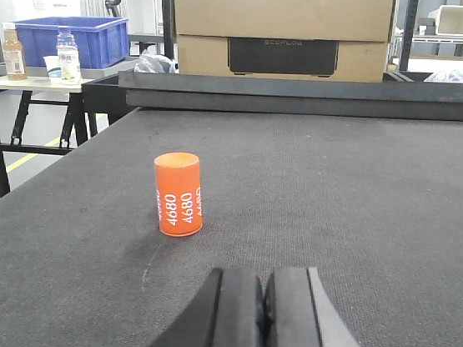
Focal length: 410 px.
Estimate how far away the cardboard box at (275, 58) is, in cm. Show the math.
Actual size ≈ 47.4 cm
Endpoints: (178, 55), (385, 62)
Apparent size = √((385 − 178)² + (62 − 55)²) = 207 px
Distance from the camera = focal length × actual size ÷ apparent size = 410 × 47.4 ÷ 207 = 93.9 cm
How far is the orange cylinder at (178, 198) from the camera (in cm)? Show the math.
Actual size ≈ 8.9 cm
Endpoints: (176, 152), (181, 236)
Apparent size = √((181 − 176)² + (236 − 152)²) = 84 px
Distance from the camera = focal length × actual size ÷ apparent size = 410 × 8.9 ÷ 84 = 43.4 cm
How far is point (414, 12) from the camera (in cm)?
183.2
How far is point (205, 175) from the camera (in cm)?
60.4
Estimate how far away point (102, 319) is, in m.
0.319
